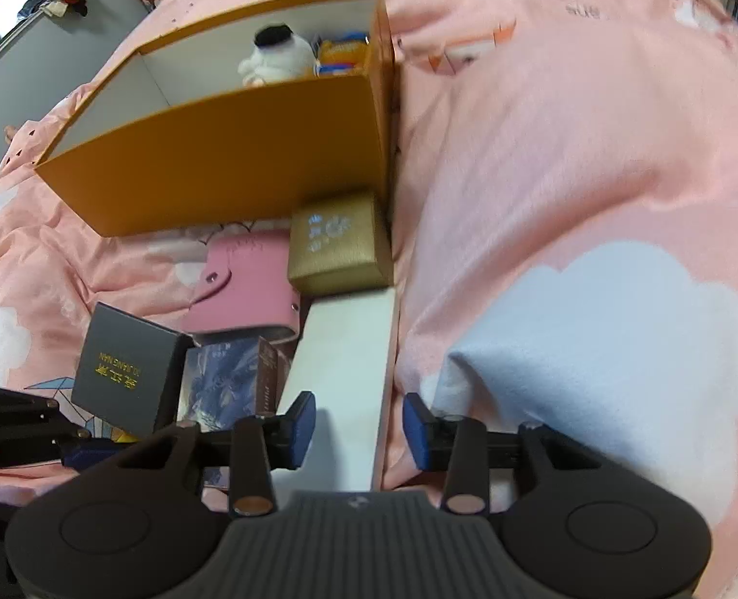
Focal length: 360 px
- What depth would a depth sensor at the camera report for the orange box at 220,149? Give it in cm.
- The depth at the orange box at 220,149 is 20.1 cm.
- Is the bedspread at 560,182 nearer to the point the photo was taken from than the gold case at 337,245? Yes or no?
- Yes.
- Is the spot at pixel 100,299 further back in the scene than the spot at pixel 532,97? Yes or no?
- Yes.
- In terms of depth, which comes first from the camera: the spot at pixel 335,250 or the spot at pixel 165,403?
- Out of the spot at pixel 335,250 and the spot at pixel 165,403, closest to the camera is the spot at pixel 165,403.
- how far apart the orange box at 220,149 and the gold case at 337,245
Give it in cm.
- The orange box at 220,149 and the gold case at 337,245 are 9.8 cm apart.
